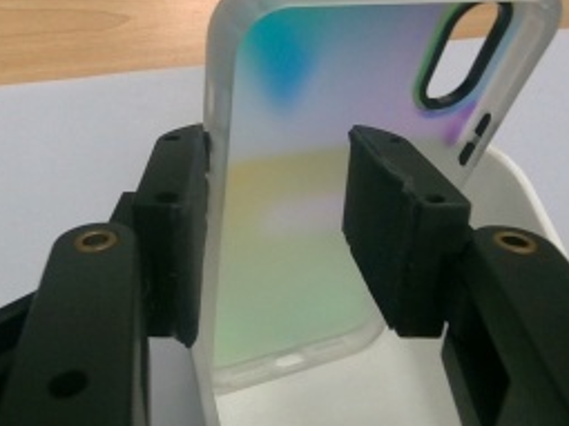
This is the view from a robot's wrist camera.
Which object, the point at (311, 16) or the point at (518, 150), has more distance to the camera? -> That would be the point at (518, 150).
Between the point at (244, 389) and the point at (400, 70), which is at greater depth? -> Farther: the point at (244, 389)
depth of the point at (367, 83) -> About 11.1 centimeters.
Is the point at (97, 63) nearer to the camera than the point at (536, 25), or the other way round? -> I'd say the point at (536, 25).
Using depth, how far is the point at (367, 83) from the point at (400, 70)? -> Estimated: 1.1 centimeters.
